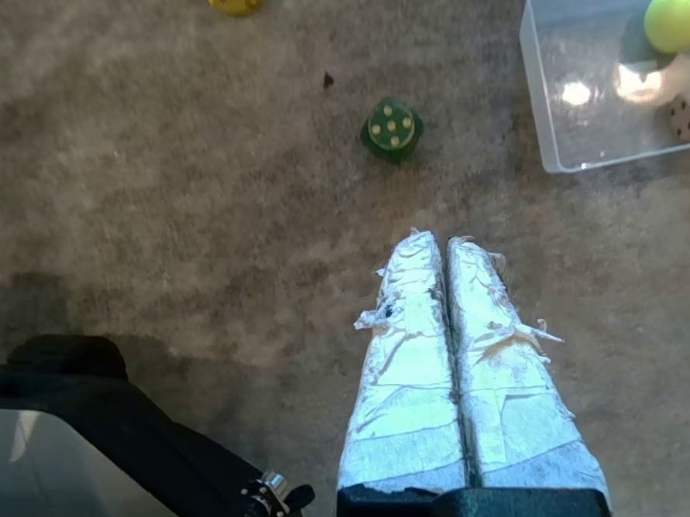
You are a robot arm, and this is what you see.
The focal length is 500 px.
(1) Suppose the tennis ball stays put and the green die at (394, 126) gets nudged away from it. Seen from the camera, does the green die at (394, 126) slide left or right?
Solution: left
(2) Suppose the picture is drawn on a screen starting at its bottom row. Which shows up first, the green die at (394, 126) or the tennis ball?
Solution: the green die
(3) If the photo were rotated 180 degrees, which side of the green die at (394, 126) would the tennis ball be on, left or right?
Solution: left
